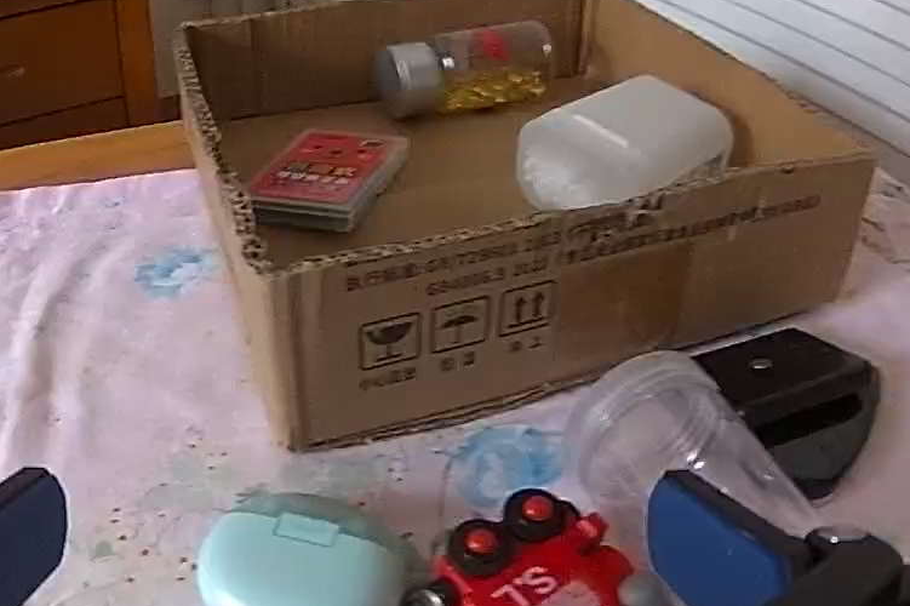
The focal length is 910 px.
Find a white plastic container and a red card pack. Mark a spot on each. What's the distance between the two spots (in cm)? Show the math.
White plastic container: pixel (623, 142), depth ≈ 36.7 cm
Red card pack: pixel (326, 178), depth ≈ 39.8 cm
Gap across the image ≈ 12.6 cm
Depth gap = 39.8 - 36.7 = 3.1 cm
Straight-line distance = sqrt(gap across the image^2 + depth gap^2) = sqrt(12.6^2 + 3.1^2) = 13.0 cm
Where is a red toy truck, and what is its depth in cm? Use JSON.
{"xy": [532, 590], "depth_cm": 22.6}
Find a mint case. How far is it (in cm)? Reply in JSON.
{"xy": [302, 584], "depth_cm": 24.0}
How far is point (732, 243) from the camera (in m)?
0.316
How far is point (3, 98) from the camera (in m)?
1.137
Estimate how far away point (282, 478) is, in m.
0.294
